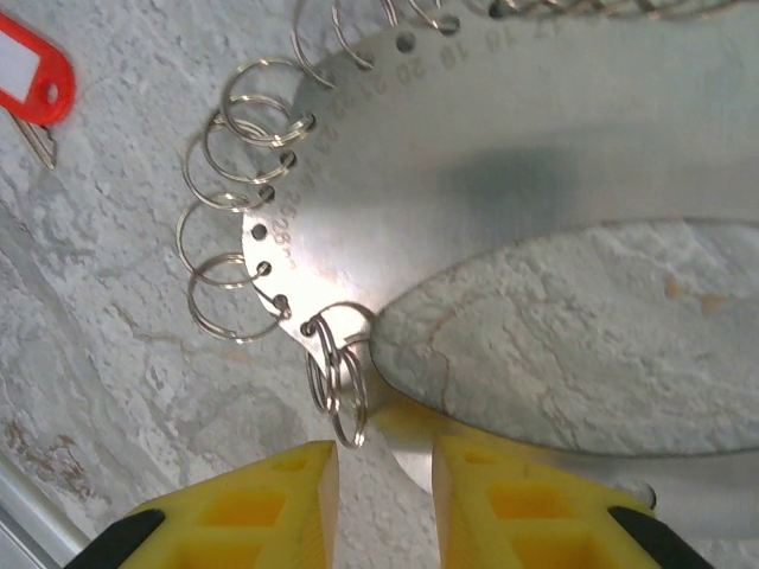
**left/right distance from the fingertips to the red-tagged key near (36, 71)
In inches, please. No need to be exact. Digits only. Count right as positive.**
-4

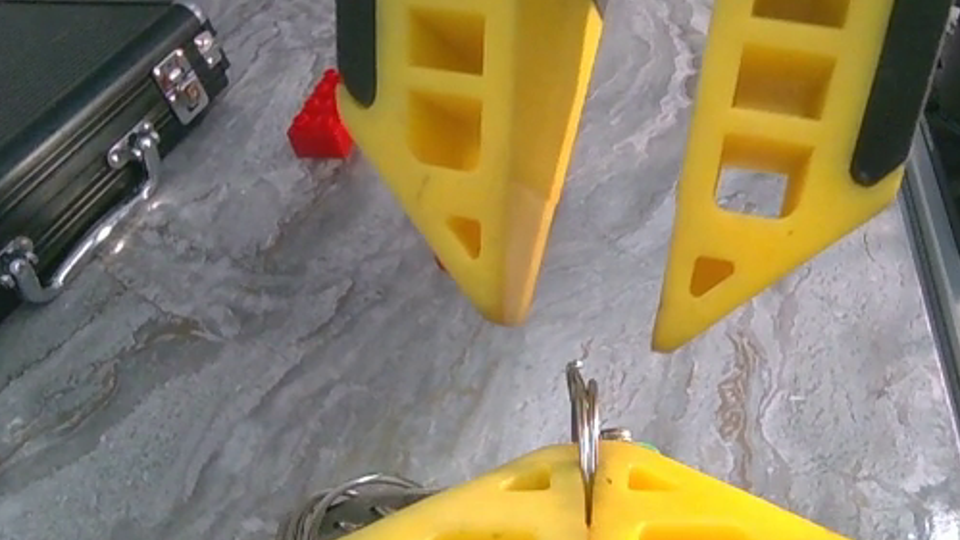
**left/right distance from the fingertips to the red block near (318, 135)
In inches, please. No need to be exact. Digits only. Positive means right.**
-6

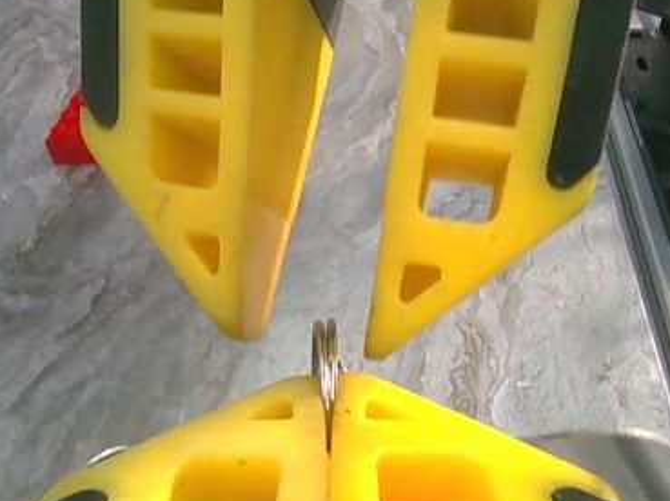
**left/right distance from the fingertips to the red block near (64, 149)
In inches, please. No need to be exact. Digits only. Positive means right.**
-6

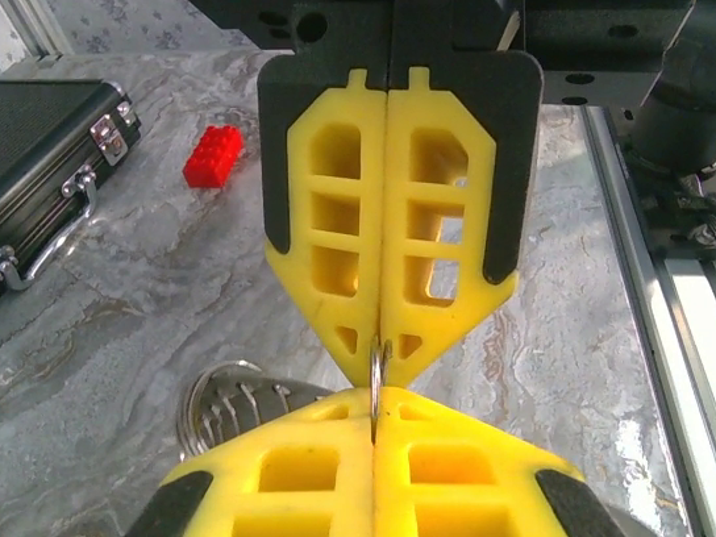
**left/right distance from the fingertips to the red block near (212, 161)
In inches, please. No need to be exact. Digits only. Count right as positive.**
-5

